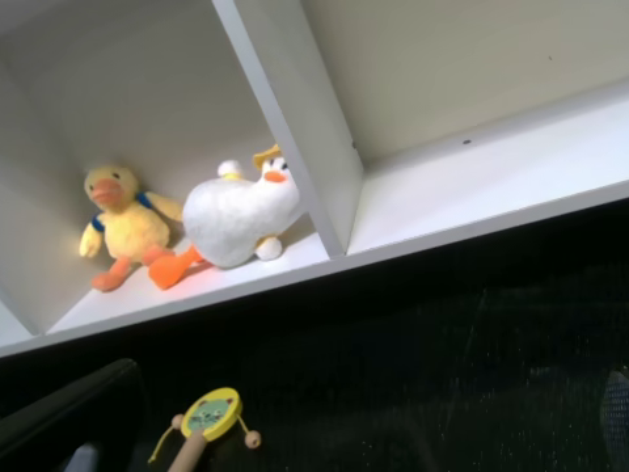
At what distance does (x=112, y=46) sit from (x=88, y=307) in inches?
10.13

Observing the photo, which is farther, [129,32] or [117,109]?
[117,109]

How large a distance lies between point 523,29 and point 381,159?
186mm

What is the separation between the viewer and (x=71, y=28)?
16.90 inches

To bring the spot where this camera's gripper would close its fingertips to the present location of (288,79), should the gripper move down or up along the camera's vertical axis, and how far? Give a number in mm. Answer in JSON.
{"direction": "up", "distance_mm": 143}

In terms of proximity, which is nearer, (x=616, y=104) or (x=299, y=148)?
(x=299, y=148)

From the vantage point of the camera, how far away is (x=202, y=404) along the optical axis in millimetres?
366

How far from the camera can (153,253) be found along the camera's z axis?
452mm

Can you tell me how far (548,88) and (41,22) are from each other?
500 mm

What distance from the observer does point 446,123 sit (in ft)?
1.480

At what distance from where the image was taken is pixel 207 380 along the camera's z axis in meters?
0.412

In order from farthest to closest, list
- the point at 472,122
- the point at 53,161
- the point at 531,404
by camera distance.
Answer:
the point at 53,161 > the point at 472,122 > the point at 531,404

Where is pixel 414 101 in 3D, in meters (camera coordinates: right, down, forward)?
(0.106, -0.141, 0.445)

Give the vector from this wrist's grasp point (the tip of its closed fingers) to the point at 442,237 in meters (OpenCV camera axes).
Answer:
(0.082, -0.030, 0.198)

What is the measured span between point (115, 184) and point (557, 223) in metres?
0.437

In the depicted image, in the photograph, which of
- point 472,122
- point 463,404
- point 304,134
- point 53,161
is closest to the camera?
point 463,404

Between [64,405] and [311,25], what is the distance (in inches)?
16.54

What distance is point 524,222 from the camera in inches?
11.03

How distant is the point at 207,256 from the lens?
1.231 ft

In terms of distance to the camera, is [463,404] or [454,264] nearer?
[463,404]

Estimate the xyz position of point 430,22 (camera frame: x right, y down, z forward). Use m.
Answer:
(0.112, -0.205, 0.405)

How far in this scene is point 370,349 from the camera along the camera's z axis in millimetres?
351

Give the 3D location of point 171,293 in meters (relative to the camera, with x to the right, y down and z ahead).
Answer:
(-0.126, 0.051, 0.390)

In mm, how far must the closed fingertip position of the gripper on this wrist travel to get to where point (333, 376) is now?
258

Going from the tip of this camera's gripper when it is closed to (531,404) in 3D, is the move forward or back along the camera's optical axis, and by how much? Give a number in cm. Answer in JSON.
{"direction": "forward", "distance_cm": 15.0}

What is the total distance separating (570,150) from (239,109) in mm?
305

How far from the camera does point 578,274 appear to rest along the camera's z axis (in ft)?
1.045
